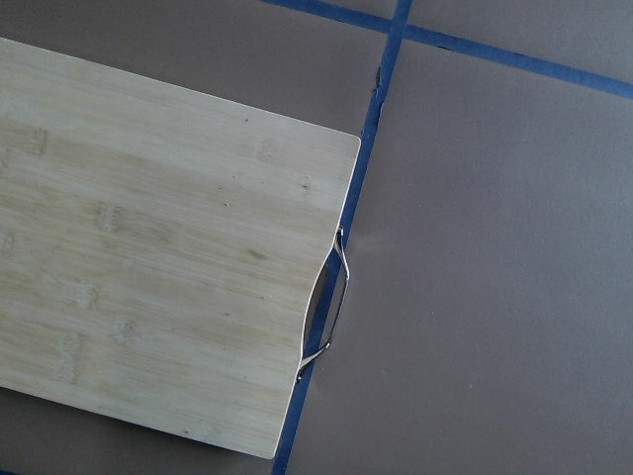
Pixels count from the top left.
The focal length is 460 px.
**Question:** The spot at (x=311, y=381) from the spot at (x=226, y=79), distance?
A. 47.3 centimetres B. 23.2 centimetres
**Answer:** B

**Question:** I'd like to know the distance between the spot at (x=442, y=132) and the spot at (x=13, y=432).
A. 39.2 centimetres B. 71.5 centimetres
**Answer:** A

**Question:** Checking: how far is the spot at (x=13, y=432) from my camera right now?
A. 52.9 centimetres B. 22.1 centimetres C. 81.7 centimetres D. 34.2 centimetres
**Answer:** D

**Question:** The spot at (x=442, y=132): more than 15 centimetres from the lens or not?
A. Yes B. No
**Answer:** A

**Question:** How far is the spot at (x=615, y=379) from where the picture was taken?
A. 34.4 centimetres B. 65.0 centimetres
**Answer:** A

